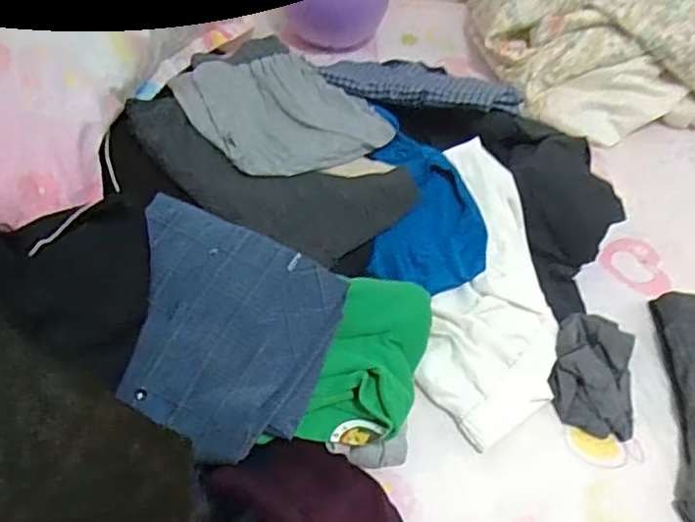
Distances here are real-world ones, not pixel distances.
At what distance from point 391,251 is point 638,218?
45.4cm

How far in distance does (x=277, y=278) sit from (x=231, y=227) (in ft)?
0.242

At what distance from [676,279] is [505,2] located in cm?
57.1

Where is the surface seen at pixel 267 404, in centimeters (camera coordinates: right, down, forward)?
(-8.0, 14.2, 58.8)

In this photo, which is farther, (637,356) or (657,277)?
(657,277)

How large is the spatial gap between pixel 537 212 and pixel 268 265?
41.9cm

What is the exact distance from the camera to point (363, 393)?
23.78 inches

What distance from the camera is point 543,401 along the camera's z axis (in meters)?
0.718

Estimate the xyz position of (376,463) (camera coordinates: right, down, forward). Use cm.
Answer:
(3.2, 21.9, 64.0)

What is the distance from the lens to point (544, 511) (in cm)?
64.3

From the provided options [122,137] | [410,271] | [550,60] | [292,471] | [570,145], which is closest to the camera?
[292,471]

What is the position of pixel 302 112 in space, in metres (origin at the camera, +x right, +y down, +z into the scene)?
(-0.060, -0.197, 0.784)

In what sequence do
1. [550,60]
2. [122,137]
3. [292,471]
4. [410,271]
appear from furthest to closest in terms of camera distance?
[550,60] → [410,271] → [122,137] → [292,471]

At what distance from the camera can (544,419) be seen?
71.0 centimetres

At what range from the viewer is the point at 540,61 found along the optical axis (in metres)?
1.032

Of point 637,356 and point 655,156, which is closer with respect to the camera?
point 637,356

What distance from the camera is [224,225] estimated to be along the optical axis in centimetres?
62.3

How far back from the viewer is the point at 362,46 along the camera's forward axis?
3.918 feet

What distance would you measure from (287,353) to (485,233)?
32.9 cm

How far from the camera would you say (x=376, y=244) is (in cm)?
74.9

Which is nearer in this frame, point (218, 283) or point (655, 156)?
point (218, 283)

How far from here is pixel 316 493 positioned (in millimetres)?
582

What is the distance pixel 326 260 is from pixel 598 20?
703 millimetres
